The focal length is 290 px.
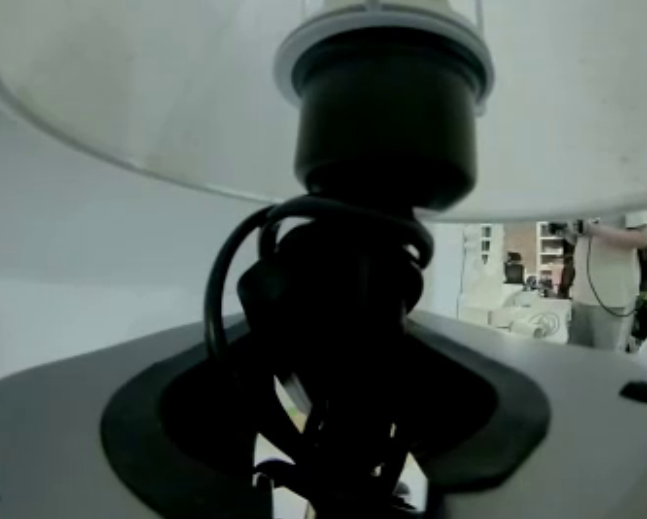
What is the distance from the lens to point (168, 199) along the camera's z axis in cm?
41.9

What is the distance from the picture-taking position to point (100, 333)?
37.4 centimetres

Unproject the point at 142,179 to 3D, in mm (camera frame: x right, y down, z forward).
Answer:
(-272, -107, 388)

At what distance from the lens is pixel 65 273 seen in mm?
333

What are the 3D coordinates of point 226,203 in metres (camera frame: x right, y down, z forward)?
(-0.169, -0.093, 0.488)

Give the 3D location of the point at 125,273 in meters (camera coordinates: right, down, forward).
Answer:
(-0.287, 0.032, 0.391)

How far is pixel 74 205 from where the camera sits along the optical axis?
1.078 feet

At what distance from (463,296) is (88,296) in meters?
1.338

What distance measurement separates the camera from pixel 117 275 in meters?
0.384

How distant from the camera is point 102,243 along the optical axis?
1.192 ft

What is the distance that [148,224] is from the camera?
40.5 centimetres

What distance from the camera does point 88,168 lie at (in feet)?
1.085

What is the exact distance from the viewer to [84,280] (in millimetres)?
353
